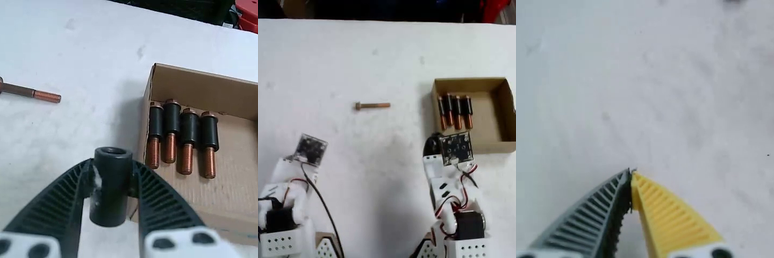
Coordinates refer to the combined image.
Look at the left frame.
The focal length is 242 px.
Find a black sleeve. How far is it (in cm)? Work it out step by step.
Pixel: (109, 188)
Opposite edges: (105, 226), (114, 147)
Apparent size = sqrt((114 - 105)^2 + (226 - 147)^2) = 80 px
Physical size ≈ 4.2 cm
Depth = focal length * physical size / apparent size = 242 * 4.2 / 80 = 12.7 cm
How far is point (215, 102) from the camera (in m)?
0.275
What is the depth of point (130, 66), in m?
0.321
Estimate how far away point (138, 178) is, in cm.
11.5
